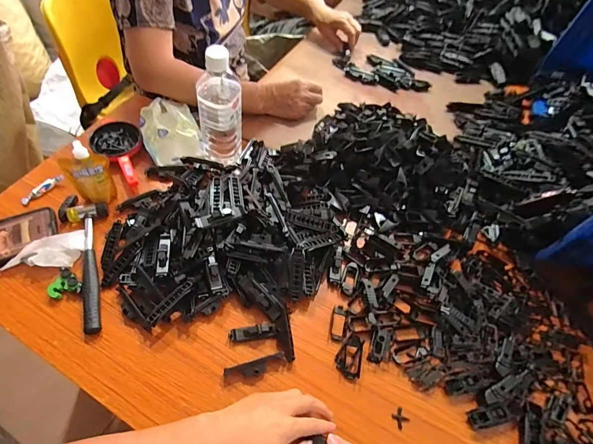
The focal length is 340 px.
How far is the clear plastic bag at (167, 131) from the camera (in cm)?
63.7
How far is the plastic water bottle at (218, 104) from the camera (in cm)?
55.3
